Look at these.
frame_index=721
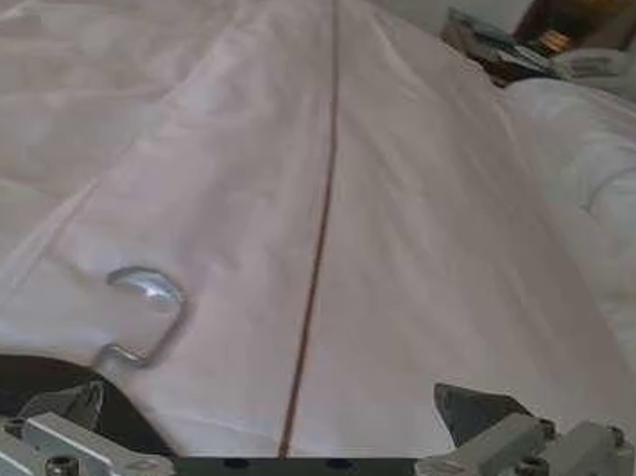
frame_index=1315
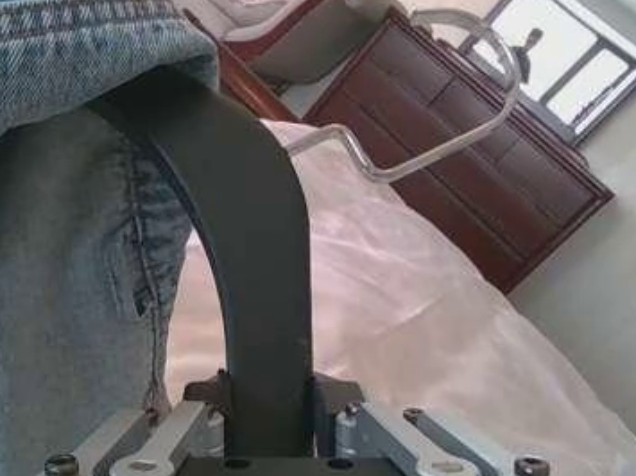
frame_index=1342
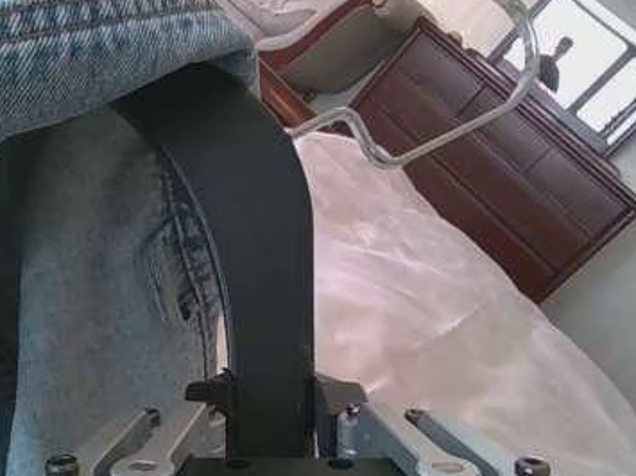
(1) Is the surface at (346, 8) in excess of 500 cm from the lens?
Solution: No
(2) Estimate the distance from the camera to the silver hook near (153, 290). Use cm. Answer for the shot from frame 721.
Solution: About 43.3 cm
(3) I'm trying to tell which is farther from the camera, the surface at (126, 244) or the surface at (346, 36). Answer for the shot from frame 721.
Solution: The surface at (346, 36)
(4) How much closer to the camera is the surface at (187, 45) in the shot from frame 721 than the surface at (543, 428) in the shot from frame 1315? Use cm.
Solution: 15.0 cm
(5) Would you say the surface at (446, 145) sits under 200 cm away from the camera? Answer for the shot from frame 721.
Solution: Yes
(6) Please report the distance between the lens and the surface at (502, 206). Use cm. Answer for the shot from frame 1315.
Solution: About 294.1 cm
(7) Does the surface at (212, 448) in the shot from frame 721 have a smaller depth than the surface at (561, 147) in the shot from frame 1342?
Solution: Yes
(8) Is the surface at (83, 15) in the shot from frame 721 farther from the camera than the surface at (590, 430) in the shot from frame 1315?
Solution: No
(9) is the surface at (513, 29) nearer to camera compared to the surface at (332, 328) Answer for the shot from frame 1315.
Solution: No
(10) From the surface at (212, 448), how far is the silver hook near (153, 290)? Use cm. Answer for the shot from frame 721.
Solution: About 12.8 cm
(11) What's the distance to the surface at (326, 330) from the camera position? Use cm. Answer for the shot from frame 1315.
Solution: About 73.4 cm
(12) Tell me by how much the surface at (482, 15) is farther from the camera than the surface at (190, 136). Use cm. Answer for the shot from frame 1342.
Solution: About 323.6 cm
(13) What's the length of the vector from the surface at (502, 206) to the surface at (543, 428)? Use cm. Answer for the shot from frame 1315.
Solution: About 198.7 cm
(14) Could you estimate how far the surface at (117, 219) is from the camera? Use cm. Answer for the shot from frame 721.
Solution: About 48.8 cm
